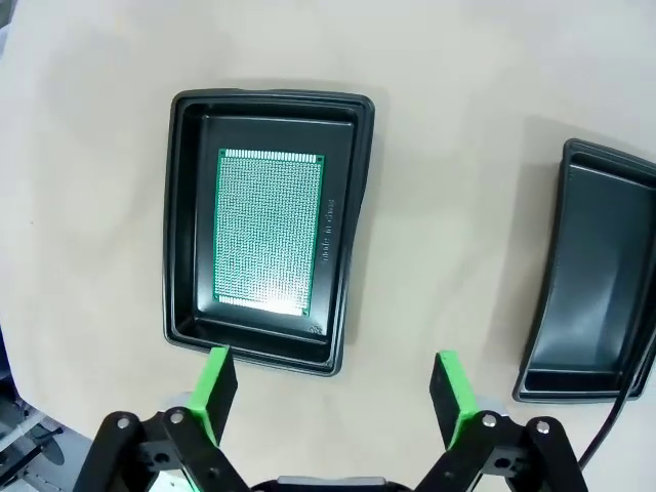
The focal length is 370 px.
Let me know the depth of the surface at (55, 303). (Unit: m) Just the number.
0.318
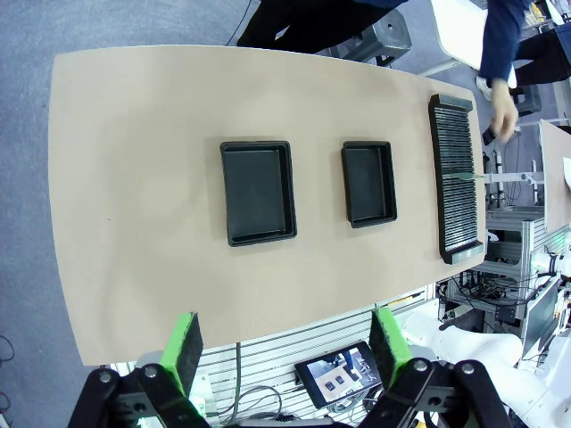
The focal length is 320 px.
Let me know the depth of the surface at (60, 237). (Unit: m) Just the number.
0.470
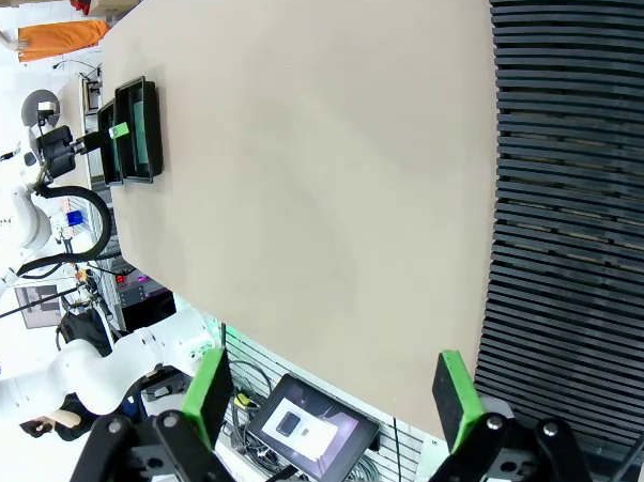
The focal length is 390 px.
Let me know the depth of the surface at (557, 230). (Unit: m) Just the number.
0.228
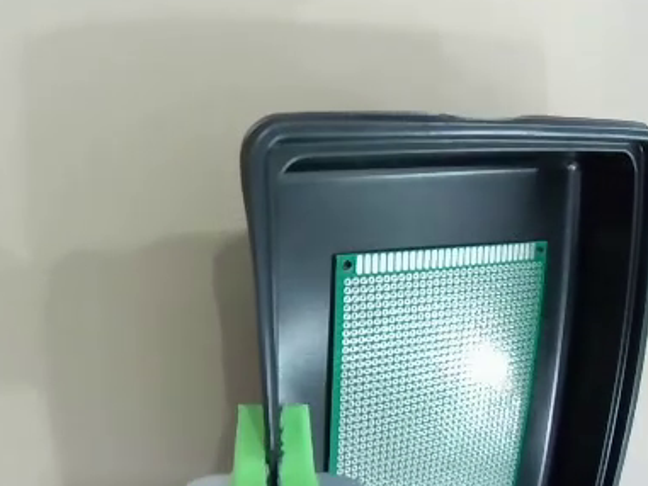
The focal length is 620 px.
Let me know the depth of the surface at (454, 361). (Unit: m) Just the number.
0.177
